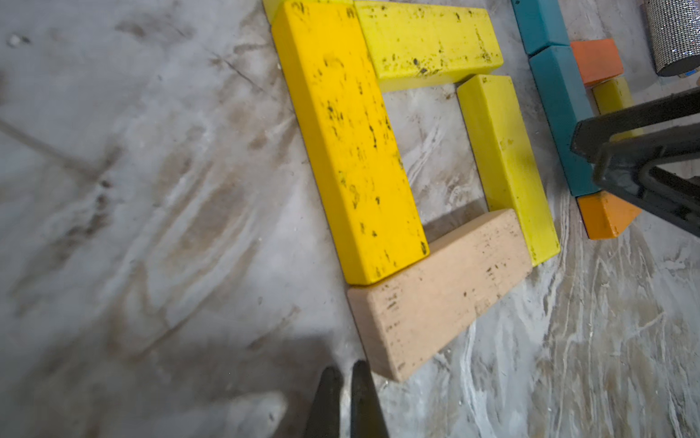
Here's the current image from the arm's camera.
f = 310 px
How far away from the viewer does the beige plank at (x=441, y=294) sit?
0.112 metres
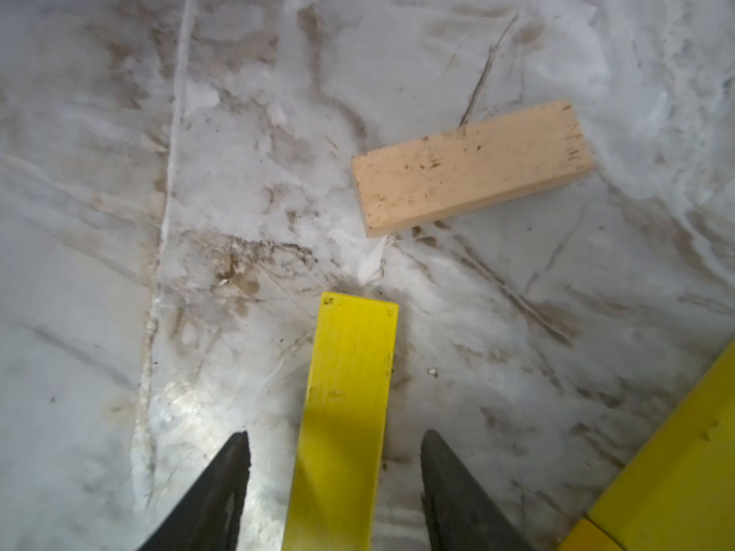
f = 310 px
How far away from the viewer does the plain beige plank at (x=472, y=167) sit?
0.124 metres
